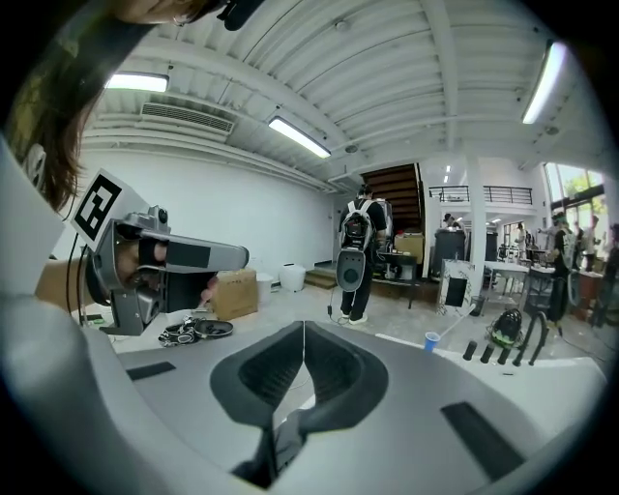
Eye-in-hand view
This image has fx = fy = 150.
For my depth test, please say which of the surface at (359, 179) and the surface at (243, 220) is the farther object. Return JSON.
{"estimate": "surface at (359, 179)"}
Need depth of the surface at (336, 186) from the camera. In meters, please. No need to be exact. Return JSON.
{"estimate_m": 3.9}
The surface at (243, 220) and the surface at (430, 216): distance? In meters, please. No need to be exact. Return JSON.
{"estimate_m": 3.6}
